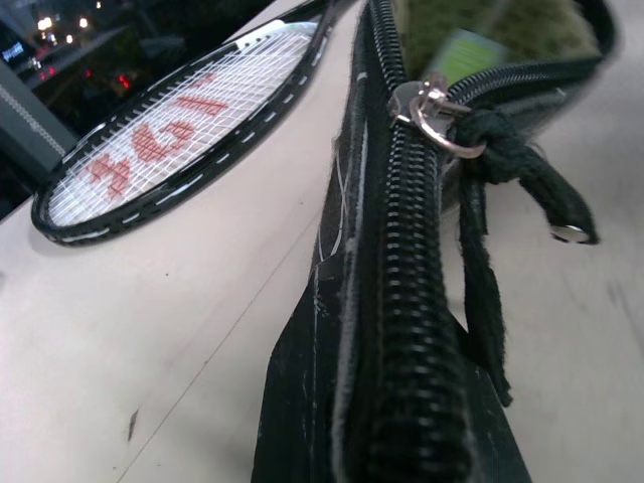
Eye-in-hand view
| more distant of the spot at 625,165 / the spot at 190,159 | the spot at 190,159 |
| more distant of the spot at 630,121 / the spot at 61,316 | the spot at 61,316 |
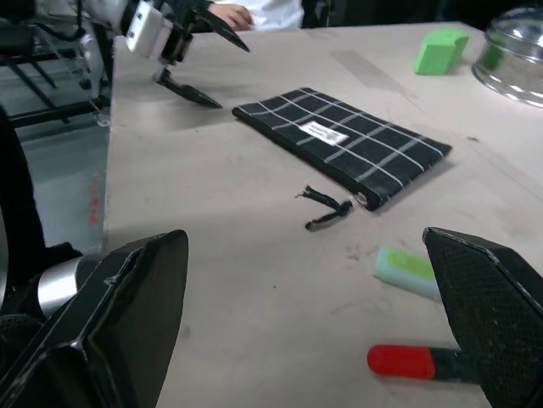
| more distant of the spot at 367,208 / the spot at 363,295 | the spot at 367,208 |
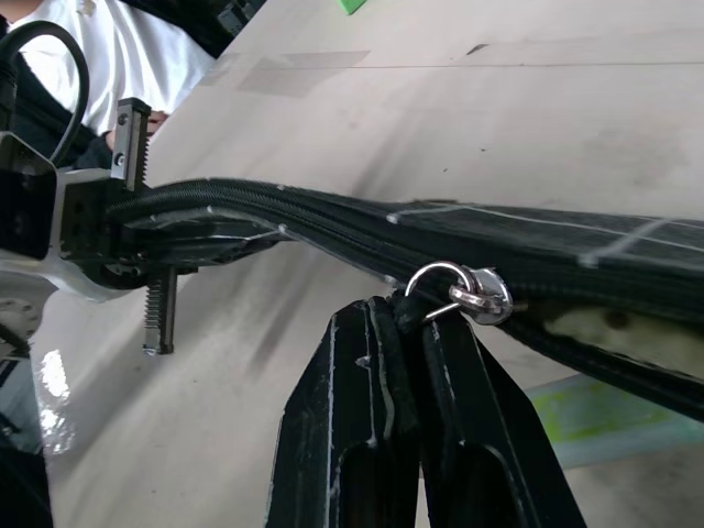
| more distant of the spot at 561,308 / the spot at 260,221 | the spot at 260,221 |
